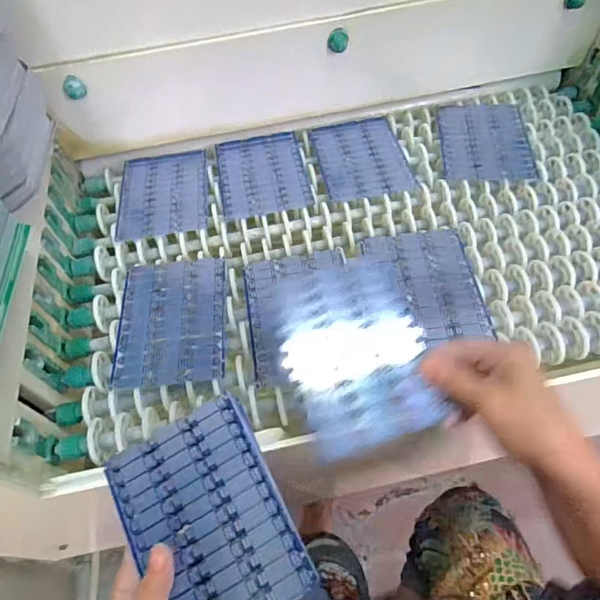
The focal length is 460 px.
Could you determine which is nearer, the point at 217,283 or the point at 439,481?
the point at 217,283

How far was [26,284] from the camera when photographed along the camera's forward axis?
0.432 meters

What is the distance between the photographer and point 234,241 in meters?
0.535

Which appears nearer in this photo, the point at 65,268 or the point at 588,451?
the point at 588,451

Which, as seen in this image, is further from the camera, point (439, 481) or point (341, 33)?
point (439, 481)

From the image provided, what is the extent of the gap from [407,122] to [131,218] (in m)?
0.387

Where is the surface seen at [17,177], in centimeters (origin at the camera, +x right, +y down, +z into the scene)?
(-25.5, -11.0, 41.4)

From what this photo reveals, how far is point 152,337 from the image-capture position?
1.486 feet

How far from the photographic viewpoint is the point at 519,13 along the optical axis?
1.875 ft

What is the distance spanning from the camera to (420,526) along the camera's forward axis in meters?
0.739

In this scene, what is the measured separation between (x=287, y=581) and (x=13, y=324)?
30.3 centimetres

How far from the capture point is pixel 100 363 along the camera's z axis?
1.523 feet

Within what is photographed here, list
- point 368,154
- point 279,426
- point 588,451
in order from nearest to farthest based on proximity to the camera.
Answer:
point 588,451, point 279,426, point 368,154

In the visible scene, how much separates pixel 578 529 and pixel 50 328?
0.482 m

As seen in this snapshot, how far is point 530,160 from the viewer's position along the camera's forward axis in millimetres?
559

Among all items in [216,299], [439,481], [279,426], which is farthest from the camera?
[439,481]

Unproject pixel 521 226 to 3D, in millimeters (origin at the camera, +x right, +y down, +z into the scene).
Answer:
(254, -84, 524)

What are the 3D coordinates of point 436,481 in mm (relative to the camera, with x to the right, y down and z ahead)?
(367, 488, 1235)

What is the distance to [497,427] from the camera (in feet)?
1.045

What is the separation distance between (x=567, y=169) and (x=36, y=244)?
60.9 centimetres

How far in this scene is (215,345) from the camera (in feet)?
1.452

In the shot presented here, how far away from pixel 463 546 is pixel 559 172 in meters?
0.506

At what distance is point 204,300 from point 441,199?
30.7 centimetres
